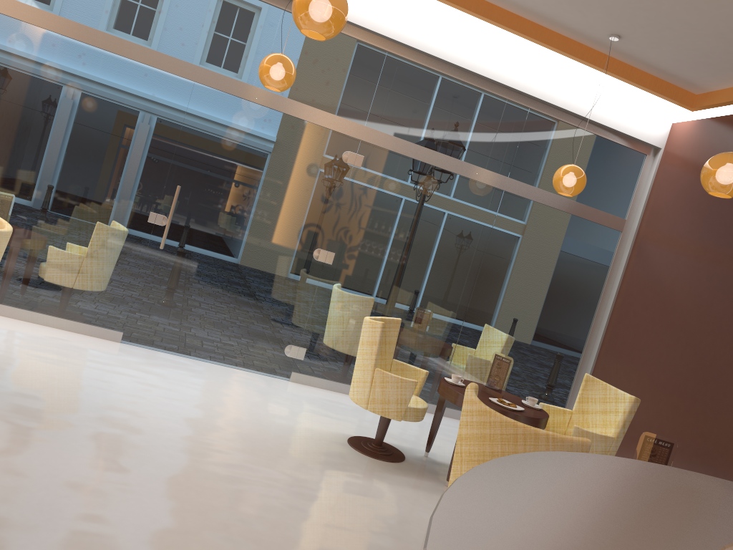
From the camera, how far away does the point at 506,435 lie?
2.75 metres

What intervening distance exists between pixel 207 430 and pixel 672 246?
4964mm

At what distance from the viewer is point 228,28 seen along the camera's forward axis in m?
5.80

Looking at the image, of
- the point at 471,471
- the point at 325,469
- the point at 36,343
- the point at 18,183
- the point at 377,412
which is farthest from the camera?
the point at 18,183

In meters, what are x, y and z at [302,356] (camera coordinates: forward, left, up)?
(6.36, 0.64, -0.82)

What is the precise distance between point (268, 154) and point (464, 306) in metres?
2.57

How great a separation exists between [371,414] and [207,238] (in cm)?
228

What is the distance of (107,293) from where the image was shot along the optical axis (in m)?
5.81

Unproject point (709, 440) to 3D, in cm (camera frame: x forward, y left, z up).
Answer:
(547, -295, -143)

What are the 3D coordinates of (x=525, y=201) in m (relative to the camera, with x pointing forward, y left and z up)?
(6.79, -1.70, 0.78)

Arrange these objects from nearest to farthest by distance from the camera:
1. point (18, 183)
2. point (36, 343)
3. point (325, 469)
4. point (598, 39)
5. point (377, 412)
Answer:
point (325, 469) < point (377, 412) < point (36, 343) < point (18, 183) < point (598, 39)

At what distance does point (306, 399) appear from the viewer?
588 cm

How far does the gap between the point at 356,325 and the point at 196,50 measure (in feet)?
9.89

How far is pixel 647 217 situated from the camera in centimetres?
701

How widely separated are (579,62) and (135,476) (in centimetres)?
543

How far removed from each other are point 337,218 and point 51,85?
2.78 meters

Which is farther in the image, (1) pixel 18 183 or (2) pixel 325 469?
(1) pixel 18 183

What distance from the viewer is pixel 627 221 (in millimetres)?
7143

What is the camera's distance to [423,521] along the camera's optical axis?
3.91m

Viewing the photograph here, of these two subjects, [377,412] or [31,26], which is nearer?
[377,412]

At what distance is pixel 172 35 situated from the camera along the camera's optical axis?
569 centimetres

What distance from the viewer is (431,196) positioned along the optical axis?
6.51m

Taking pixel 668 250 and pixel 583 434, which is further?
pixel 668 250
